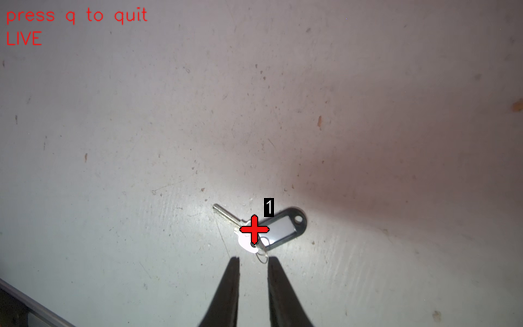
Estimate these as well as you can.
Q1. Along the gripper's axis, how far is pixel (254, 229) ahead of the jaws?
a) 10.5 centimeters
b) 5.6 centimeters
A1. b

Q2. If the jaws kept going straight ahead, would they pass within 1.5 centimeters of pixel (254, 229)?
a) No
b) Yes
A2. a

